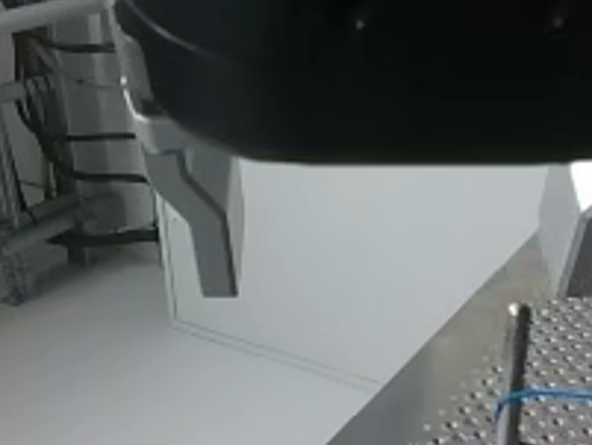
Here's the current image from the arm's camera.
Measured from the camera, the point at x=57, y=281 is 2.31 m away.
The 3D distance between the upright post @ x=505, y=425 and the point at x=19, y=387 comes to 1.59 m.
The Euclidean distance from the point at x=290, y=193 to the point at x=19, y=163 measures 0.83 m.
Out of the point at x=290, y=193 and the upright post @ x=505, y=425, the one further from the camera is the point at x=290, y=193.
Along the camera's viewing axis, the point at x=466, y=237 is 1.53 m out.
The distance from the camera to the point at x=25, y=166 is 2.23 m.
